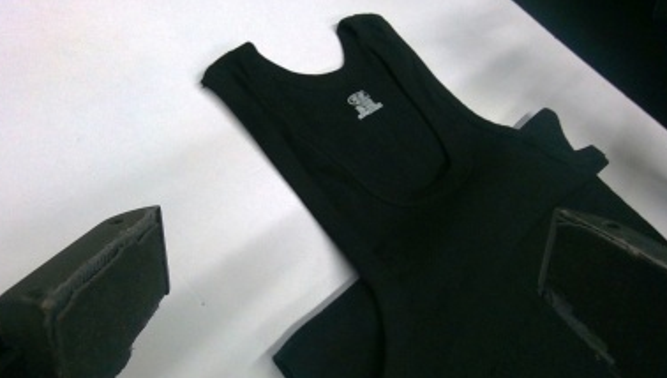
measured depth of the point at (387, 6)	0.427 meters
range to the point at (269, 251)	0.228 meters
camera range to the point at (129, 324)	0.073 meters
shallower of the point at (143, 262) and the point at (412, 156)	the point at (143, 262)
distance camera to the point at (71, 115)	0.224 meters
